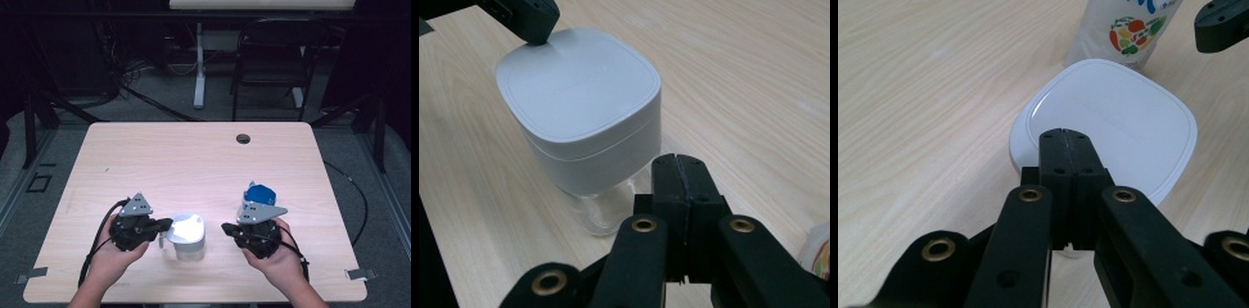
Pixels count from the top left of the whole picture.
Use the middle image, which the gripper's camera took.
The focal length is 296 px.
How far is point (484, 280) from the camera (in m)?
0.21
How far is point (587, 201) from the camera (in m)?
0.24
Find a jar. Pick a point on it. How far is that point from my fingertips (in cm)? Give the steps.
Where the fingertips would meet: pixel (673, 177), depth: about 11.2 cm
Jar: pixel (585, 113), depth: about 13.8 cm
Ahead = object depth - fingertip depth = 13.8 - 11.2 = 2.6 cm
Right of the fingertips: about -3.9 cm
Down from the fingertips: about -2.8 cm
Total distance = sqrt(ahead^2 + right^2 + down^2) = sqrt(2.6^2 + (-3.9)^2 + (-2.8)^2) = 5.5 cm
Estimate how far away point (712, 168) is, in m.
0.26
